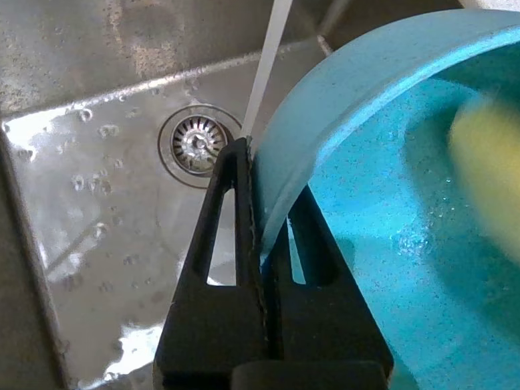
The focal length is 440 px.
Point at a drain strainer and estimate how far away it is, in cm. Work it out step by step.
Location: (196, 136)
Edges: (173, 176), (212, 106)
Apparent span = √((212 − 173)² + (176 − 106)²) = 80 px
Physical span ≈ 11.0 cm
Depth = focal length × physical span ÷ apparent span = 440 × 11.0 ÷ 80 = 60.5 cm
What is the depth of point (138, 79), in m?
0.56
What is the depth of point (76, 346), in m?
0.47
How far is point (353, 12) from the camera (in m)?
0.57
